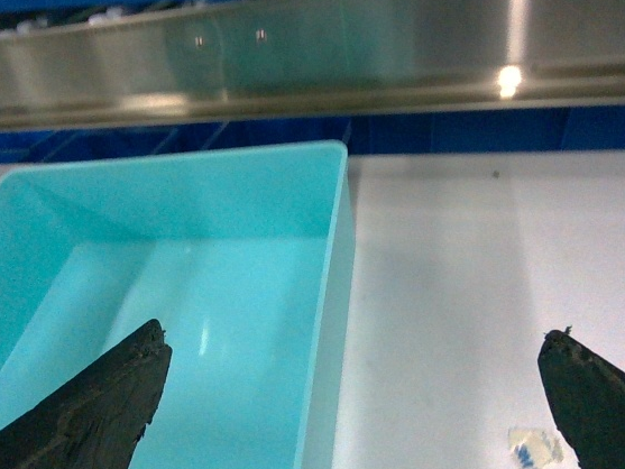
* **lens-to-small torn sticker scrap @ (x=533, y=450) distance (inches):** 10.6
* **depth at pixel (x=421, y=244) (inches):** 15.2
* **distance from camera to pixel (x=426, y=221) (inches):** 15.8
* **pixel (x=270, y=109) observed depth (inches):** 15.7
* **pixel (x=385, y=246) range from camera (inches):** 15.4
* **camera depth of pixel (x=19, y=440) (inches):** 2.6
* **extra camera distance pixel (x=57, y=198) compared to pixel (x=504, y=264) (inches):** 2.3
